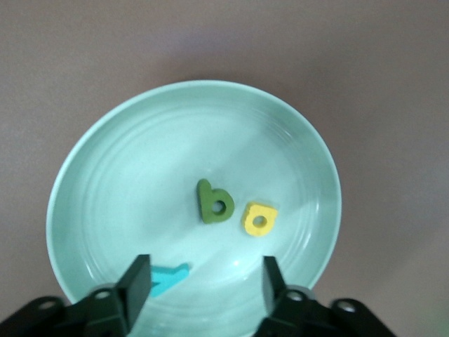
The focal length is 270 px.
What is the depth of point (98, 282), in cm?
19.0
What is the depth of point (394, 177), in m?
0.236
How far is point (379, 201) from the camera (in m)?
0.239
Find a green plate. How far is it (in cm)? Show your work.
Pixel: (126, 175)
Endpoints: (48, 208), (340, 208)
Size in the image = 340 - 48 = 292 px
Real size ~ 19.4 cm
Distance = focal length * real size / size in the image = 270 * 19.4 / 292 = 17.9 cm
